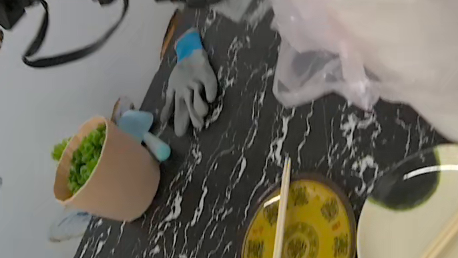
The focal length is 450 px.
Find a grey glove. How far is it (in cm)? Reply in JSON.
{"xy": [191, 83], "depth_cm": 74.6}
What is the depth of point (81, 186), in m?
0.660
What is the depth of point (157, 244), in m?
0.663
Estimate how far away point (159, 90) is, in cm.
87.6
